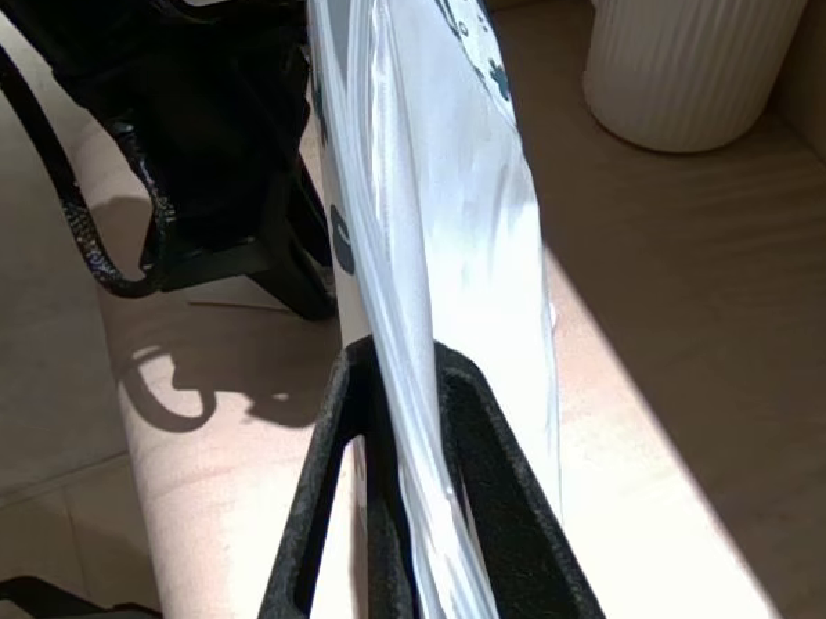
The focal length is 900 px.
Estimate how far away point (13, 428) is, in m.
1.30
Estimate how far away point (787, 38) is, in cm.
40.1
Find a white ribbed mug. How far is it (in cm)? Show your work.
Pixel: (664, 54)
Endpoints: (595, 22), (796, 22)
Size in pixels = 796 - 595 = 201 px
Physical size ≈ 8.5 cm
Distance = focal length × physical size / size in pixels = 900 × 8.5 / 201 = 38.1 cm
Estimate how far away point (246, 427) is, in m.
0.37
